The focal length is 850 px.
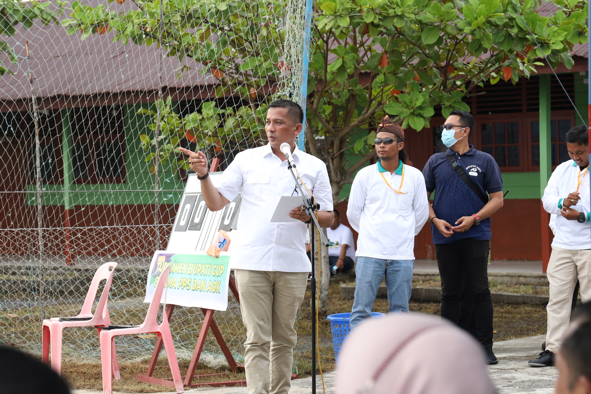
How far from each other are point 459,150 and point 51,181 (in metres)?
9.99

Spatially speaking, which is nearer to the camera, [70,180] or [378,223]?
[378,223]

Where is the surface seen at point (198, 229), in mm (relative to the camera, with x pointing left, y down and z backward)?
(731, 244, -6352)

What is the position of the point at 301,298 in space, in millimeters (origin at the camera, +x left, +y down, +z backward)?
(-38, 595, -4964)

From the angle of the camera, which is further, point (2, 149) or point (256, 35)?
point (2, 149)

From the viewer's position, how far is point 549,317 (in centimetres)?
625

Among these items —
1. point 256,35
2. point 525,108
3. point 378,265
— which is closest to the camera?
point 378,265

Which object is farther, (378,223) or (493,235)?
(493,235)

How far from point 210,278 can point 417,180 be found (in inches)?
65.5

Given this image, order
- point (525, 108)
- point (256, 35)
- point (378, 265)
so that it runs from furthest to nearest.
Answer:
point (525, 108) > point (256, 35) > point (378, 265)

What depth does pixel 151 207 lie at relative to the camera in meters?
13.3

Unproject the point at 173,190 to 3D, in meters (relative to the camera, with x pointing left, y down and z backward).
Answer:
(0.96, -0.05, -6.68)

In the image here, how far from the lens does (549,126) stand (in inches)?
469

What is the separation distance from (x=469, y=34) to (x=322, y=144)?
2964 mm

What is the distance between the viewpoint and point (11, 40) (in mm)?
9647

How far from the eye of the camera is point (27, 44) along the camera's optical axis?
7.76 metres

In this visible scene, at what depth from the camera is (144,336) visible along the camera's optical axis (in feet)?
26.4

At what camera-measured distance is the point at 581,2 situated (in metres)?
8.56

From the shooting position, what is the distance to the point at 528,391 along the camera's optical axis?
5.37m

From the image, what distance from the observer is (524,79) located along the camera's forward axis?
41.5 ft

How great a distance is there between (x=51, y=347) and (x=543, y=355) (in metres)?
3.54

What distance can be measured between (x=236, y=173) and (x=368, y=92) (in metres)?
5.11

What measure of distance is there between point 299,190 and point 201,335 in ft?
6.02
